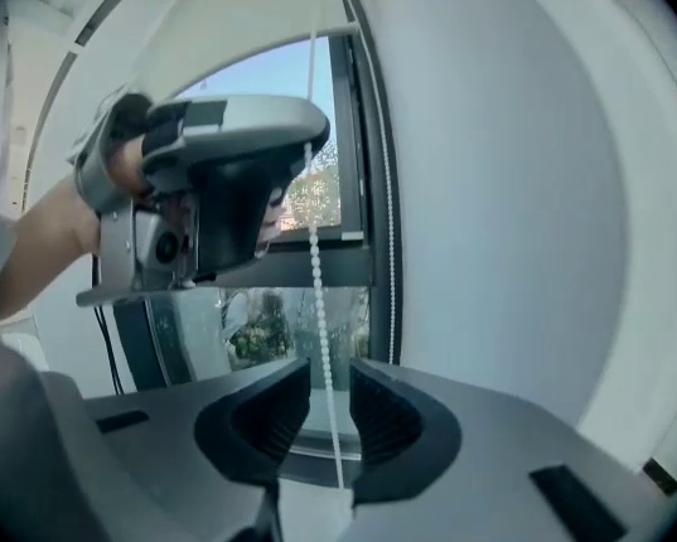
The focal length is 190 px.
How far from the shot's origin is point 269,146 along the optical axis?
103 millimetres

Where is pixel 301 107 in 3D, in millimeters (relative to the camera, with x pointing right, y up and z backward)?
(-23, 105, -99)

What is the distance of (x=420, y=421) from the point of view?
39mm

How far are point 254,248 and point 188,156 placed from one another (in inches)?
3.06

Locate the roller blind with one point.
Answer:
(248,18)

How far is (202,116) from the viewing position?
0.082 m

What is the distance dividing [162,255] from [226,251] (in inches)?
1.73

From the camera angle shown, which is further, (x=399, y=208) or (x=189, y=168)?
(x=399, y=208)

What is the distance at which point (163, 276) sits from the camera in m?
0.102

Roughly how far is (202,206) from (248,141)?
0.179 ft

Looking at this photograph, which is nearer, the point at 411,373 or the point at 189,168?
the point at 411,373

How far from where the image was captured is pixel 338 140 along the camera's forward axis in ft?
0.881

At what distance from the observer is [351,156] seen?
26.9 cm

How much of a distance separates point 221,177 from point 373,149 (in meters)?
0.203

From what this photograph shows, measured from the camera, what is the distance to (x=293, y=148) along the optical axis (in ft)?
0.356

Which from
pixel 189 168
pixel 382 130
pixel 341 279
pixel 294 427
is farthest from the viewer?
pixel 341 279

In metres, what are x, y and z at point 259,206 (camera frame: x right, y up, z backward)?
(-0.054, 0.045, -0.121)

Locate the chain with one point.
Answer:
[314,264]

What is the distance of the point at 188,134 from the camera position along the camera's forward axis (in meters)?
0.081
